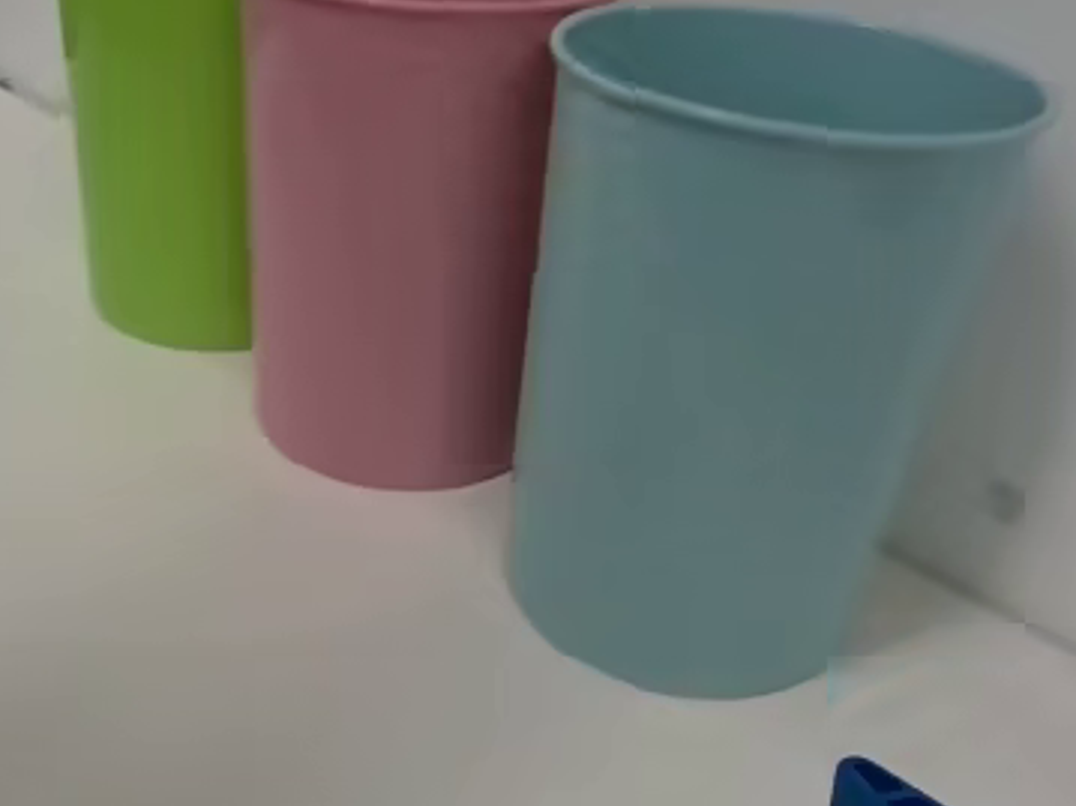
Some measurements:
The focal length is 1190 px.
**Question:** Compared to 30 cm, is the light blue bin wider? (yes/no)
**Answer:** no

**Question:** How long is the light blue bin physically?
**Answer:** 26 cm

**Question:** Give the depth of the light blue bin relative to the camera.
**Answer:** 38 cm

